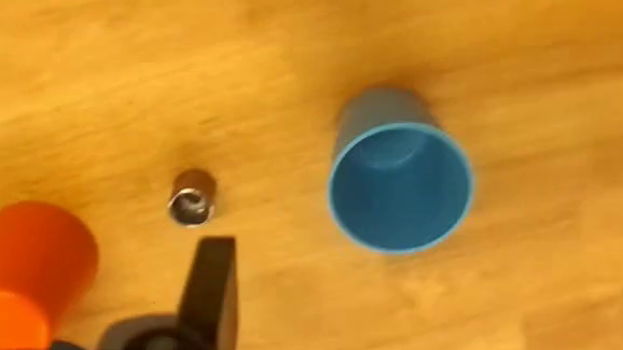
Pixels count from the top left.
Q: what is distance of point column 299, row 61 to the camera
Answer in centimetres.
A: Approximately 46.4 cm.
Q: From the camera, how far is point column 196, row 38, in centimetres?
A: 45.7 cm from the camera.
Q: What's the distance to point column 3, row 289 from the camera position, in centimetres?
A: Maybe 43.6 cm.
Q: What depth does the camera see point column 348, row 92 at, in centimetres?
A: That's 47.3 cm.
